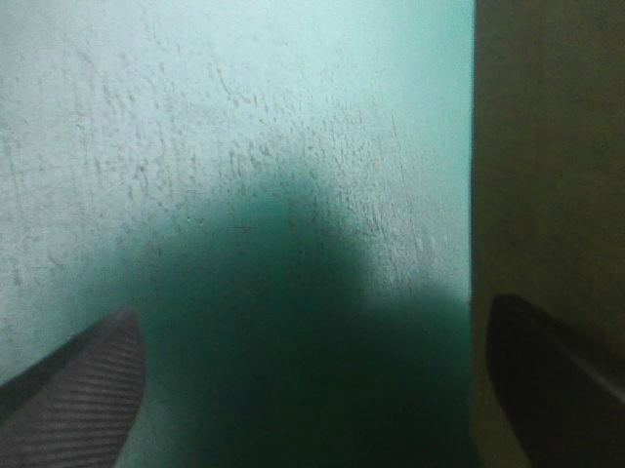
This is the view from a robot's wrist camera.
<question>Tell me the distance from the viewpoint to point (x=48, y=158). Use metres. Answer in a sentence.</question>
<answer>The range from the camera to point (x=48, y=158) is 0.297 meters.</answer>
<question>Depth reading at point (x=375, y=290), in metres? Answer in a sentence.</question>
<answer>Measured from the camera, point (x=375, y=290) is 0.425 meters away.</answer>
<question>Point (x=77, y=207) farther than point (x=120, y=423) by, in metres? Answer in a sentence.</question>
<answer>The extra depth of point (x=77, y=207) over point (x=120, y=423) is 0.192 meters.</answer>
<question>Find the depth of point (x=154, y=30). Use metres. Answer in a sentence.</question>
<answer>Point (x=154, y=30) has a depth from the camera of 0.362 meters.</answer>
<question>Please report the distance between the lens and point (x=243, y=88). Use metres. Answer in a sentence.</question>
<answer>Point (x=243, y=88) lies at roughly 0.397 meters from the camera.</answer>
